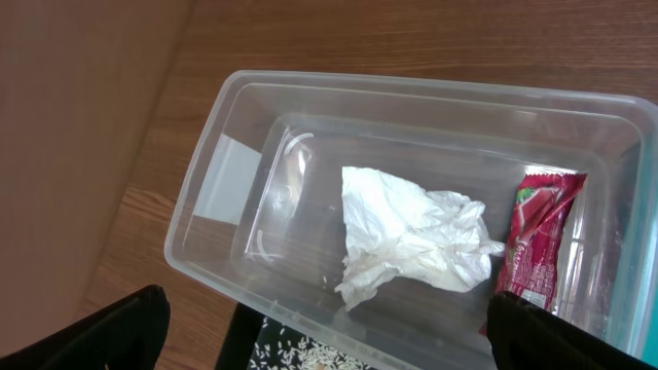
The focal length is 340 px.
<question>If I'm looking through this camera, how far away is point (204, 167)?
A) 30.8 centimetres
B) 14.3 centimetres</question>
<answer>A</answer>
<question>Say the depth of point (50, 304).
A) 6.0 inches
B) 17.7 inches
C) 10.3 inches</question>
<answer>B</answer>
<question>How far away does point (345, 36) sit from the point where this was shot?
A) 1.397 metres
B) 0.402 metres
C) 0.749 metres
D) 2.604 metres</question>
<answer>B</answer>
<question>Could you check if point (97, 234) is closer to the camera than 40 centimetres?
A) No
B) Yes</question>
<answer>A</answer>
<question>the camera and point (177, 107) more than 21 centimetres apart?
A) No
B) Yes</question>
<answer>B</answer>
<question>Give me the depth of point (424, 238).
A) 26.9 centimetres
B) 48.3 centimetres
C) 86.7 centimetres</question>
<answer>A</answer>
